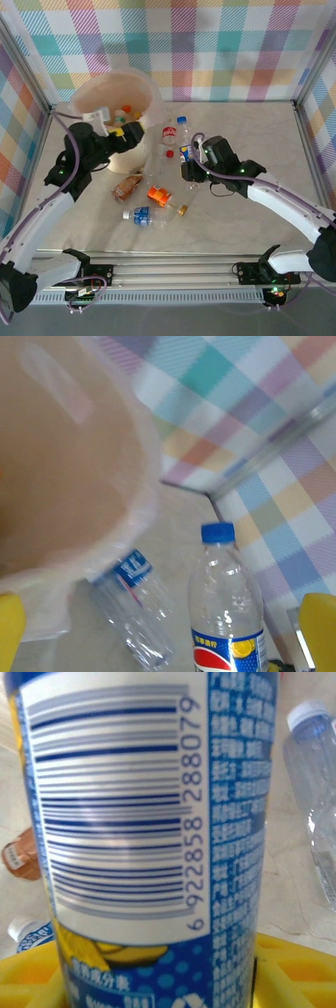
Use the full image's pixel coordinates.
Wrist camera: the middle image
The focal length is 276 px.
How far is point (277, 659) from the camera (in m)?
0.30
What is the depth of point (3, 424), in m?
0.28
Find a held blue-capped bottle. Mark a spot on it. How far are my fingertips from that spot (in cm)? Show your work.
Where the fingertips would meet: at (161, 608), depth ≈ 9.3 cm
Held blue-capped bottle: at (226, 602), depth ≈ 23.9 cm
Forward = object depth - fingertip depth = 23.9 - 9.3 = 14.6 cm
Right of the fingertips ≈ 5.8 cm
Down from the fingertips ≈ 5.0 cm
Total distance = √(forward² + right² + down²) = √(14.6² + 5.8² + 5.0²) = 16.5 cm
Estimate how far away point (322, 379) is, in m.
0.67
